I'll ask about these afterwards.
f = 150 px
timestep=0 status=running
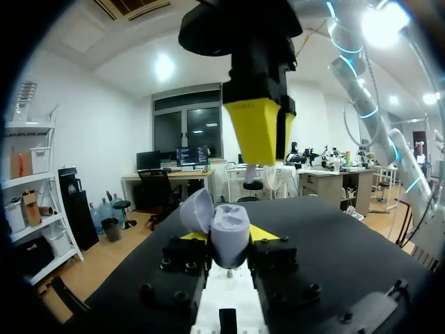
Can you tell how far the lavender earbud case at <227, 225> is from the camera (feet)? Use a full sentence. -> Looking through the camera, the lavender earbud case at <227, 225> is about 0.3 feet away.
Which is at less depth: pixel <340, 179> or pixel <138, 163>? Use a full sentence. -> Between pixel <340, 179> and pixel <138, 163>, the one more in the foreground is pixel <340, 179>.
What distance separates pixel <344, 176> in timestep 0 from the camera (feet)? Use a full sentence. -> Relative to the camera, pixel <344, 176> in timestep 0 sits at a depth of 4.7 feet.
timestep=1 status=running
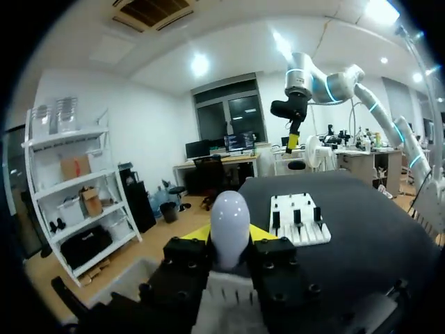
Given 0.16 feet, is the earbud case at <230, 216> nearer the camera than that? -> Nope.
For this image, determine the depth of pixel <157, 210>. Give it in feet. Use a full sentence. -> Pixel <157, 210> is at a depth of 6.9 feet.
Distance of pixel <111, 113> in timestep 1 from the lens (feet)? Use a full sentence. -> The distance from the camera to pixel <111, 113> in timestep 1 is 5.0 feet.
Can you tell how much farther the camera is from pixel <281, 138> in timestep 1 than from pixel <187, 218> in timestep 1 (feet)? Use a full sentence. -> The distance from the camera to pixel <281, 138> in timestep 1 exceeds that to pixel <187, 218> in timestep 1 by 2.6 feet.
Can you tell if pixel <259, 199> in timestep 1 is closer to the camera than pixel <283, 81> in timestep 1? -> Yep.
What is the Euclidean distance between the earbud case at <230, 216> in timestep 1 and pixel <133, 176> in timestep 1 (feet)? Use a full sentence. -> Pixel <133, 176> in timestep 1 lies at a distance from the earbud case at <230, 216> in timestep 1 of about 7.0 feet.
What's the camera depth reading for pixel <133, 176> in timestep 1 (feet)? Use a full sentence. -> Seen from the camera, pixel <133, 176> in timestep 1 lies at a depth of 5.7 feet.
